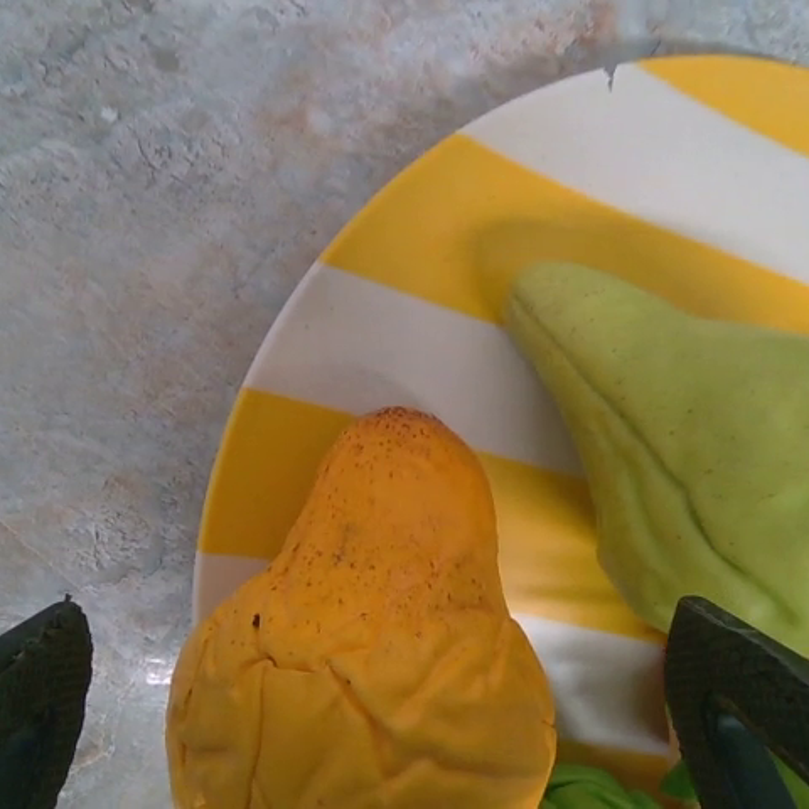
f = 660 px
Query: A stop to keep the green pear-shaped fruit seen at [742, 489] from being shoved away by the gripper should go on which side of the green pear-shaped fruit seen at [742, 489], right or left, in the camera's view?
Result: Right
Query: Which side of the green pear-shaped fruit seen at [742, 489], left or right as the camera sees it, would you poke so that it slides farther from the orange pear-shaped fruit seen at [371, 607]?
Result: Left
